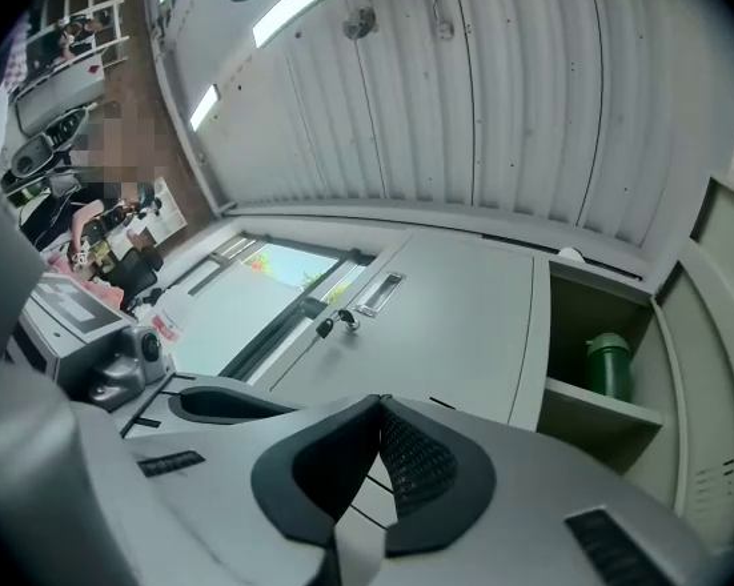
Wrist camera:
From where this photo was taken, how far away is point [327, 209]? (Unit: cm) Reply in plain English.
From where the picture was taken, point [327, 209] is about 182.5 centimetres away.

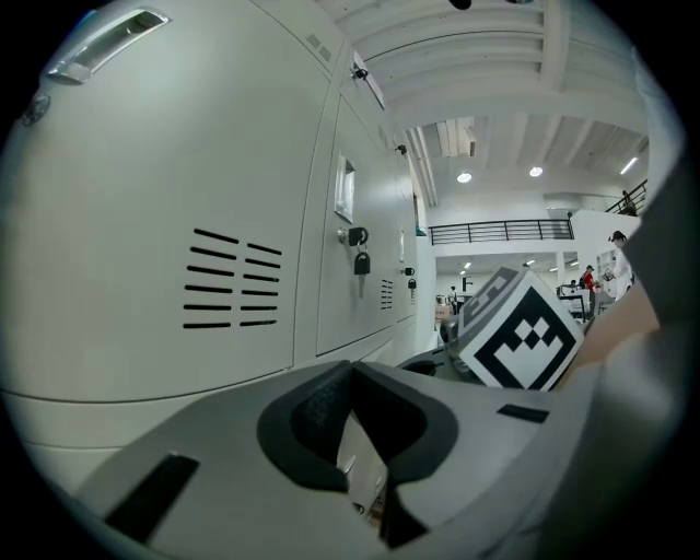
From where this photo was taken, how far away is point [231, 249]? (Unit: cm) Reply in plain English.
From where the picture was taken, point [231, 249] is about 9.5 centimetres away.

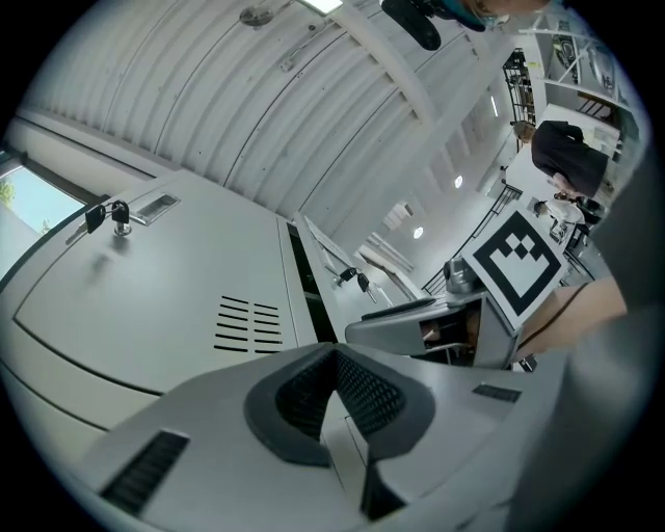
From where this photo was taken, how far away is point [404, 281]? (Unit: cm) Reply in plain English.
From where the picture was taken, point [404, 281] is about 573.3 centimetres away.

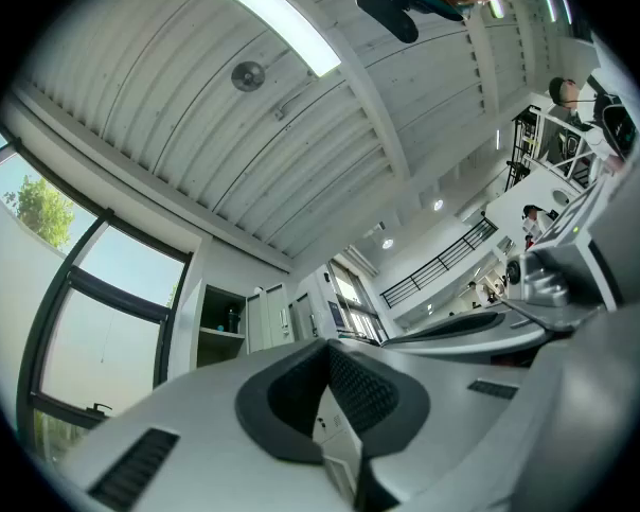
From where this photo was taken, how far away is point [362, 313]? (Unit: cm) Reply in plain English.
From where the picture was taken, point [362, 313] is about 470.5 centimetres away.

